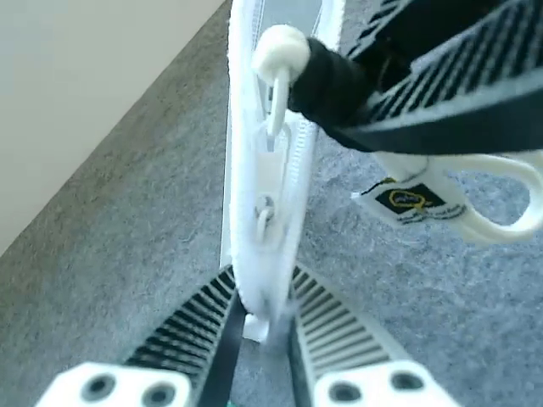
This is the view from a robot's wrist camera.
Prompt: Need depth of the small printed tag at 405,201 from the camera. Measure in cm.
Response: 13.2 centimetres.

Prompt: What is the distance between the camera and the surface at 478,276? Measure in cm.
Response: 22.4 centimetres.

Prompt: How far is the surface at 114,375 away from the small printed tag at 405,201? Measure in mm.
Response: 102 millimetres.

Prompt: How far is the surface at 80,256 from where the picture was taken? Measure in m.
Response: 0.408 metres.

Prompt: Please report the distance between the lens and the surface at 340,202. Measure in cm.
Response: 28.9 centimetres.

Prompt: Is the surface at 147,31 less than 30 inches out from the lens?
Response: Yes.

